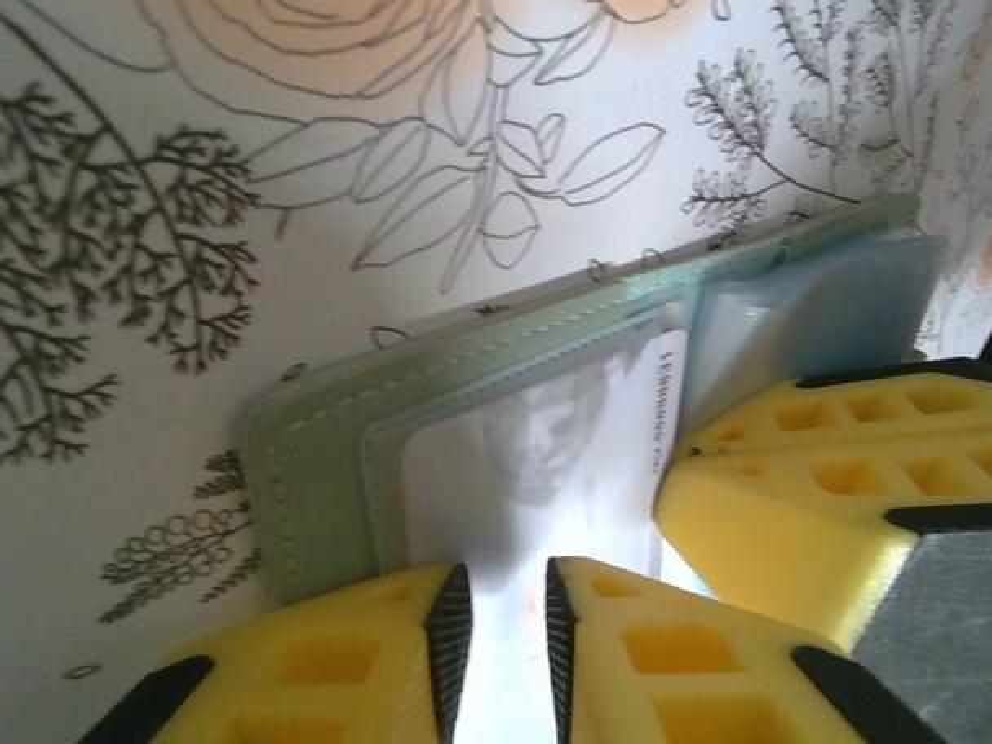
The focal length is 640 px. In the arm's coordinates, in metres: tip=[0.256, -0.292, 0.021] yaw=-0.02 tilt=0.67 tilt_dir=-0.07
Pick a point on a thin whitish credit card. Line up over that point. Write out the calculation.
Thin whitish credit card: pixel (542, 473)
Where the gripper would land: (488, 574)
Gap right in the picture ≈ 0.011 m
Gap up in the picture ≈ 0.013 m
Picture right, in the arm's axes = (cos(yaw), sin(yaw)) = (cos(-0.02), sin(-0.02)) = (1.000, -0.020)
Picture up, in the arm's axes = (-sin(yaw), cos(yaw)) = (0.020, 1.000)
Move = gap right * picture right + gap up * picture up = 0.011 * (1.000, -0.020) + 0.013 * (0.020, 1.000) = (0.011, 0.013) m
New position = tip + move = (0.256, -0.292) + (0.011, 0.013) = (0.267, -0.279) m
Length of the move = sqrt(0.011^2 + 0.013^2) = 0.017 m
Lined up before moving (within 0.02 m)? 0.017 < 0.02, so yes
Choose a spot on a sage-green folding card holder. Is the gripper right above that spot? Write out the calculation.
Sage-green folding card holder: pixel (317, 441)
Where the gripper would land: (488, 574)
Gap right in the picture ≈ -0.022 m
Gap up in the picture ≈ 0.032 m
Picture right, in the arm's axes = (cos(yaw), sin(yaw)) = (cos(-0.02), sin(-0.02)) = (1.000, -0.020)
Picture up, in the arm's axes = (-sin(yaw), cos(yaw)) = (0.020, 1.000)
Move = gap right * picture right + gap up * picture up = -0.022 * (1.000, -0.020) + 0.032 * (0.020, 1.000) = (-0.021, 0.032) m
New position = tip + move = (0.256, -0.292) + (-0.021, 0.032) = (0.235, -0.260) m
Length of the move = sqrt((-0.021)^2 + 0.032^2) = 0.038 m
Lined up (within 0.02 m)? 0.038 >= 0.02, so no
